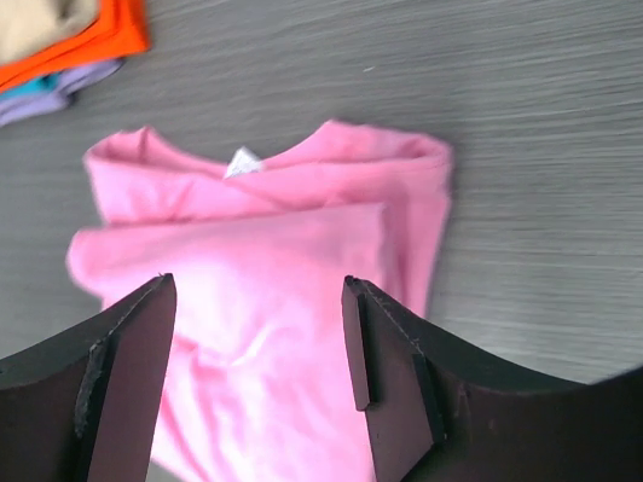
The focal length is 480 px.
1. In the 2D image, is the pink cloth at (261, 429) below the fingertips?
Yes.
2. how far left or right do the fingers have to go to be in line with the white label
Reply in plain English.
The left-right offset of the white label with respect to the end effector is 0.012 meters to the left.
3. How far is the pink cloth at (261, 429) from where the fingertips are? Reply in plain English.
From the end effector fingertips to the pink cloth it is 0.142 meters.
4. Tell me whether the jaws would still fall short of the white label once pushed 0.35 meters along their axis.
No
